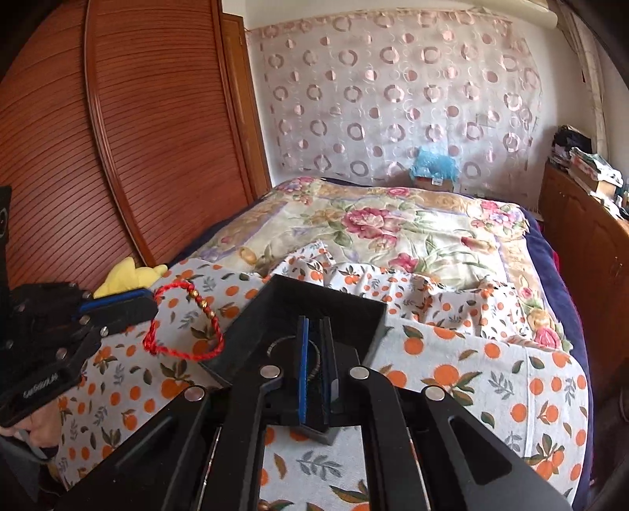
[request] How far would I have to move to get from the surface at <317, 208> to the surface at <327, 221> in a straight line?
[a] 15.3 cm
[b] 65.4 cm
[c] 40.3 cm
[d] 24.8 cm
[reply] [a] 15.3 cm
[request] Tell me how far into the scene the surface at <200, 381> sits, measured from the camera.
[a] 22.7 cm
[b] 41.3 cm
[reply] [a] 22.7 cm
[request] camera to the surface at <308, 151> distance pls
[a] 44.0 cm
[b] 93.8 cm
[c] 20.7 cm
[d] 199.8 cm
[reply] [d] 199.8 cm
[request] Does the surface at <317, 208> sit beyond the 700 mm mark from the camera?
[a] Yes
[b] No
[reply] [a] Yes
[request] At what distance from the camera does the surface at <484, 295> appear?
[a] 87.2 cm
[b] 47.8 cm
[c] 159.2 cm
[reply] [b] 47.8 cm
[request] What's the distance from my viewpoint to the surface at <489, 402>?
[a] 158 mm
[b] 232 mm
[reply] [a] 158 mm
